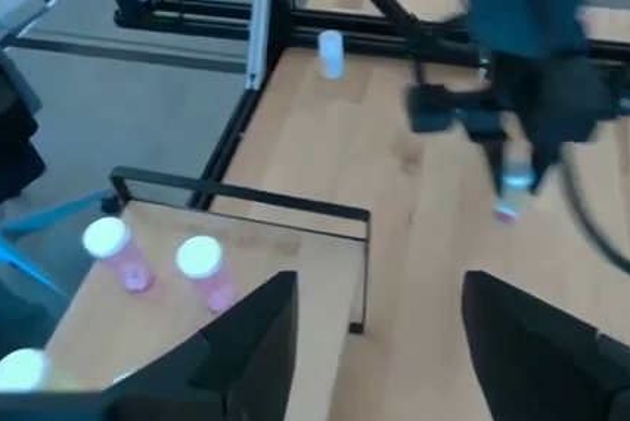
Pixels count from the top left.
If this photo were rotated a full 360 degrees, would the white bottle at column 329, row 39 end up to the left or right of the bottle cap at column 201, row 250?
1: left
2: right
-> 2: right
Numbering the items starting from the image's left edge, which gets number 1, the white bottle at column 329, row 39 or the bottle cap at column 201, row 250?
1: the white bottle
2: the bottle cap
-> 2: the bottle cap
Which of the white bottle at column 329, row 39 or the bottle cap at column 201, row 250 leaves more empty space between itself and the bottom of the image?
1: the white bottle
2: the bottle cap
-> 1: the white bottle
